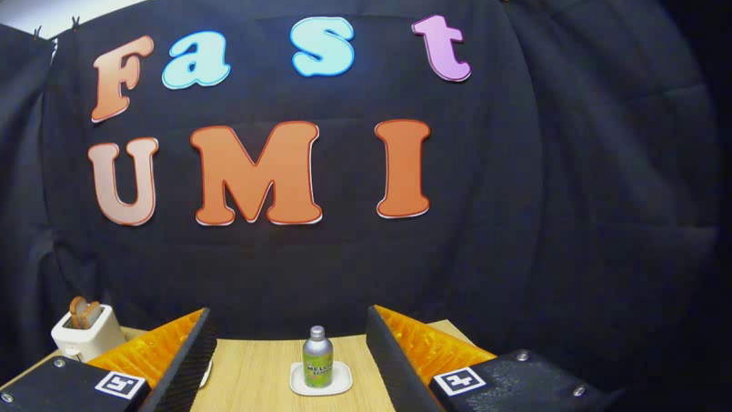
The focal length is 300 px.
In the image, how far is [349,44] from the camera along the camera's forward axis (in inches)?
30.55

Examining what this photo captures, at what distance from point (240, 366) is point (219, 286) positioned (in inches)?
11.37

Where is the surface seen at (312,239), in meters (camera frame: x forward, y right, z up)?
(0.803, -0.144, -0.107)

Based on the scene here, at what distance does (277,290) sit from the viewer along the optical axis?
79.7 cm

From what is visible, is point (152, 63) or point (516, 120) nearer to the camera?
point (152, 63)

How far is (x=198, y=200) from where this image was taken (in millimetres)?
735

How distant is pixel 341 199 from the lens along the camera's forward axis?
2.653 feet

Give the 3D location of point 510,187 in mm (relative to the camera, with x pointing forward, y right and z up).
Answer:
(896, 481, 59)

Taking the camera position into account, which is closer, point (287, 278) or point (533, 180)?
point (287, 278)

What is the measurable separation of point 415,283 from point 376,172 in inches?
15.59

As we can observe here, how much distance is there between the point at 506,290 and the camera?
924mm

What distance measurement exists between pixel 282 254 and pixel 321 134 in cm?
39.5

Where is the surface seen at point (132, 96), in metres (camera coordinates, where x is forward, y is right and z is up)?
(0.659, -0.711, 0.399)

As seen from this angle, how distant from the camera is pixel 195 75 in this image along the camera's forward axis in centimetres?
69.2

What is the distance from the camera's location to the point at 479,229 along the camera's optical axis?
89.3 cm

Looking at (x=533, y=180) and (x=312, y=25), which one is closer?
(x=312, y=25)

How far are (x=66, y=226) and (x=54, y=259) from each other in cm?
17.5

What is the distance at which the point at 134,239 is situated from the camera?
710 mm

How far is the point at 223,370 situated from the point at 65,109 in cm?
113.1

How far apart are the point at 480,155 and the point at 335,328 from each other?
748mm

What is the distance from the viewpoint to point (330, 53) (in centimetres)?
76.7
